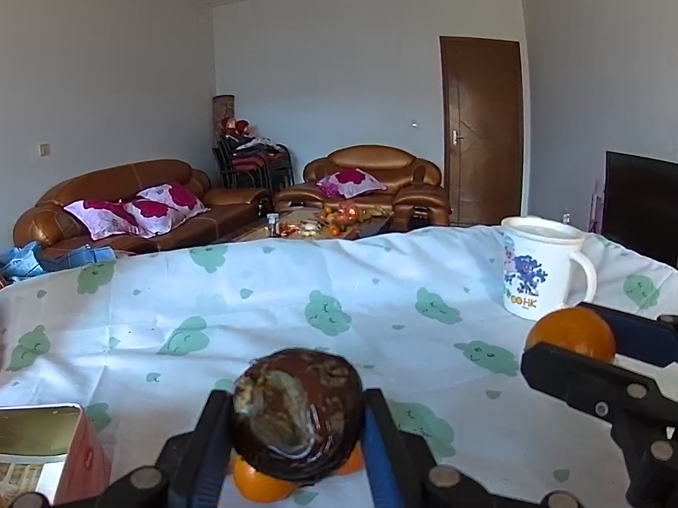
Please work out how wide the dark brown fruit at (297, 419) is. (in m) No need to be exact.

roughly 0.04m

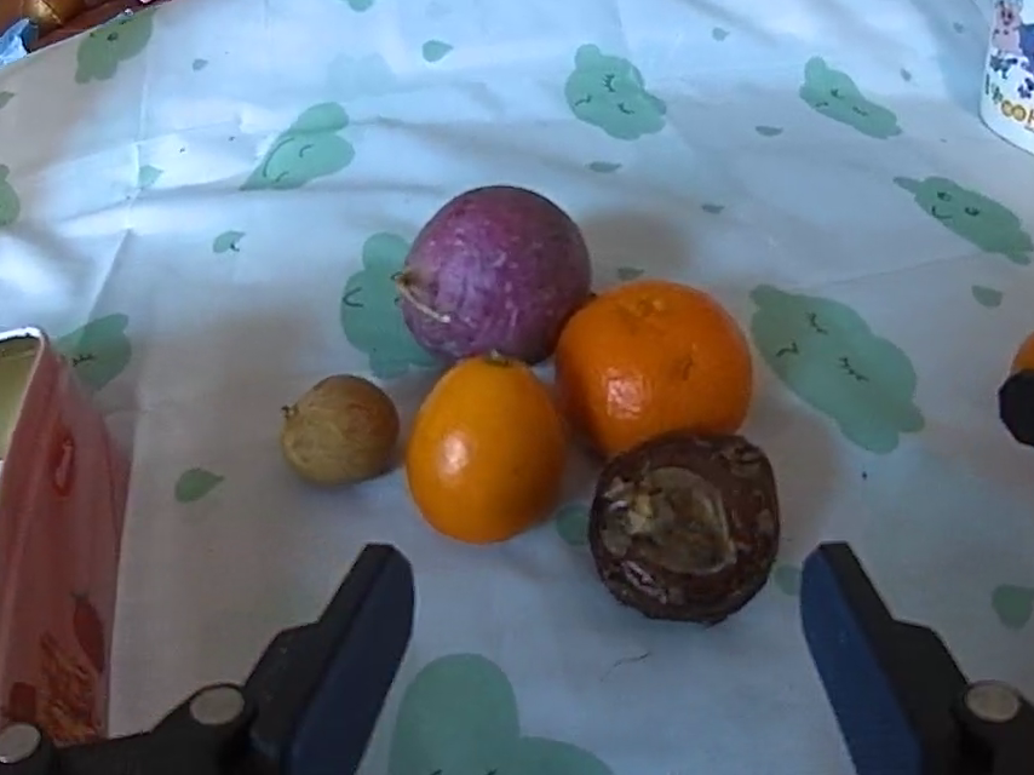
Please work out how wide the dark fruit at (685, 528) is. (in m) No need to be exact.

roughly 0.04m

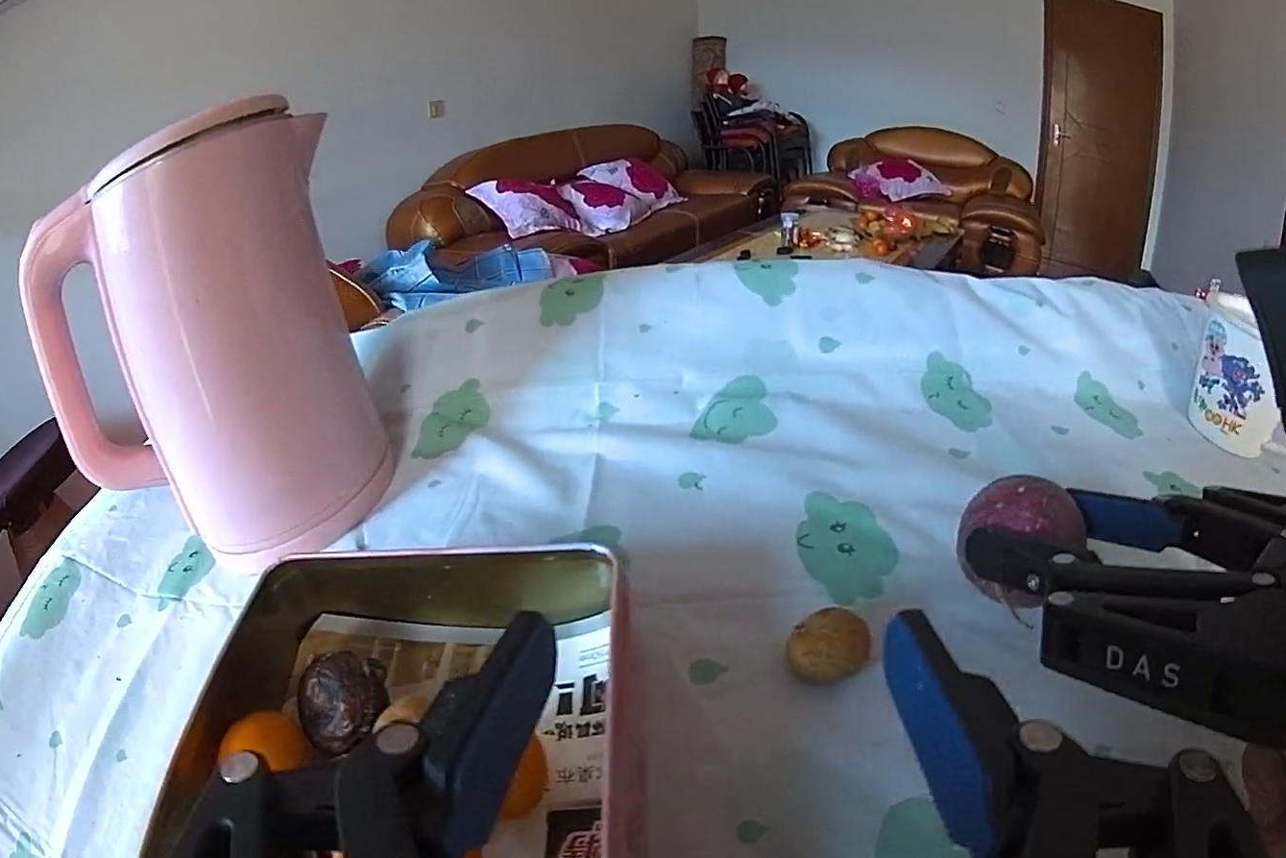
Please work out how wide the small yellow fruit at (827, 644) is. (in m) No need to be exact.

roughly 0.03m

